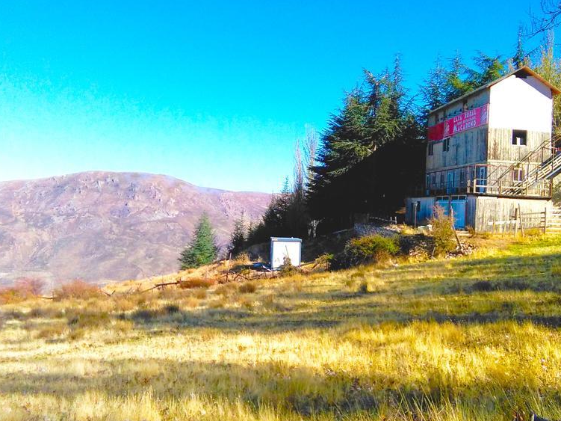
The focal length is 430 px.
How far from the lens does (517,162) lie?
1175 inches

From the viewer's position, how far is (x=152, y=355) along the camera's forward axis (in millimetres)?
9593

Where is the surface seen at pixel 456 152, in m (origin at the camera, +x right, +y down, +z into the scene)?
(14.54, -4.76, 34.07)

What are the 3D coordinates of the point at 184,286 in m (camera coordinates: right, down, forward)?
(-6.03, 4.82, 28.17)

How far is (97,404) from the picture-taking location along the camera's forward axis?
19.6 ft

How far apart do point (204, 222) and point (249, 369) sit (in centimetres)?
5208

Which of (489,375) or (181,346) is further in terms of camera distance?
(181,346)

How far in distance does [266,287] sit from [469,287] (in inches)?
465

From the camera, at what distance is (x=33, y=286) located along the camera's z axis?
98.6 feet

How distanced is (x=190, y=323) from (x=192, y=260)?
4195 centimetres

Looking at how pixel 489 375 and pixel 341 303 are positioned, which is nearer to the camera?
pixel 489 375

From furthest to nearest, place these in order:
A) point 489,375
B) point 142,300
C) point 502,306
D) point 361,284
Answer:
point 142,300
point 361,284
point 502,306
point 489,375

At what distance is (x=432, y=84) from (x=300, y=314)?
4066cm

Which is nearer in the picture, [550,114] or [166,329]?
[166,329]

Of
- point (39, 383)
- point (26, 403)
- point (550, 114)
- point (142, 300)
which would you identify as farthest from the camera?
point (550, 114)

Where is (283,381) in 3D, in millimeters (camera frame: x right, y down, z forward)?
(61, 2438, 6274)

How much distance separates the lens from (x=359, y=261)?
25.6 m

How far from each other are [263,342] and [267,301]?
7525 mm

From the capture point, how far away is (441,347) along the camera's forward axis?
7180 mm

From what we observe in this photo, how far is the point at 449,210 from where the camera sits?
3021 centimetres

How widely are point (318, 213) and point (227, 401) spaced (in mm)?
37383

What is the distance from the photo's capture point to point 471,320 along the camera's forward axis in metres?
9.07

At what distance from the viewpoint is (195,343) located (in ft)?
34.6
